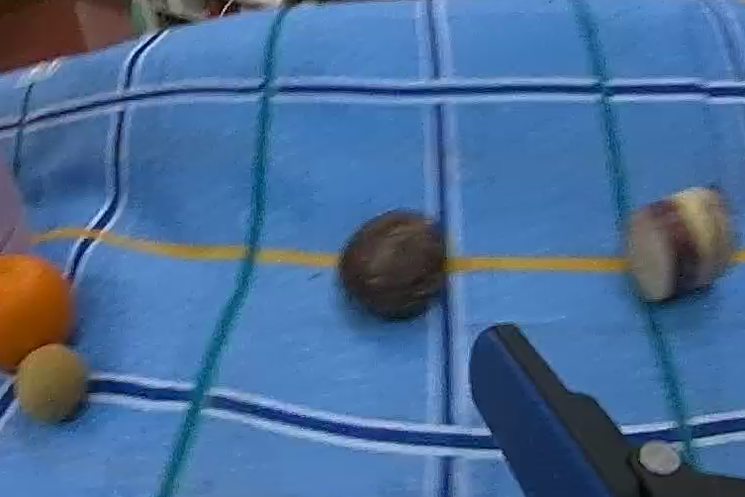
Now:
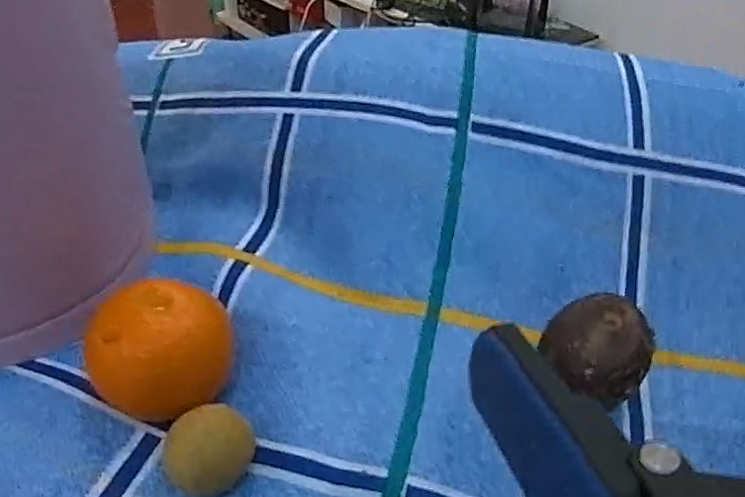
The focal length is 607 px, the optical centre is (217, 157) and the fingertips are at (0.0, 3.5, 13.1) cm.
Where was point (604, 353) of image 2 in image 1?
[391, 263]
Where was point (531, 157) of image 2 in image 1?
[334, 106]
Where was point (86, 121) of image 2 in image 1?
out of view
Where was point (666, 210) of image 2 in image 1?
[470, 130]
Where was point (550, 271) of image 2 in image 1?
[357, 204]
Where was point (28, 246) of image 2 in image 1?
out of view
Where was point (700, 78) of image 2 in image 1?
[511, 4]
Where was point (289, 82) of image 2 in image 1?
[121, 82]
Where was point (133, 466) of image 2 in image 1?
[1, 407]
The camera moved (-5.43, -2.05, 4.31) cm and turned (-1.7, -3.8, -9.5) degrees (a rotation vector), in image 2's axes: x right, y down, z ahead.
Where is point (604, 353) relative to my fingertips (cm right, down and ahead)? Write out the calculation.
Same point in image 1: (391, 263)
Lens distortion: too large to triangulate
Estimated depth: about 15.4 cm
Right of the camera: about 12.1 cm
Down from the camera: about 6.1 cm
Offset = (right, down, depth) - fingertips = (12.1, 6.1, 15.4) - (0.0, 3.5, 13.1) = (12.1, 2.6, 2.3) cm
Between the fingers? no
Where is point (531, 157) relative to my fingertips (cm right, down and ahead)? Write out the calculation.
Same point in image 1: (334, 106)
Lens distortion: too large to triangulate
Estimated depth: about 22.3 cm
Right of the camera: about 12.8 cm
Down from the camera: about 0.0 cm
Offset = (right, down, depth) - fingertips = (12.8, 0.0, 22.3) - (0.0, 3.5, 13.1) = (12.8, -3.5, 9.2) cm
Between the fingers? no
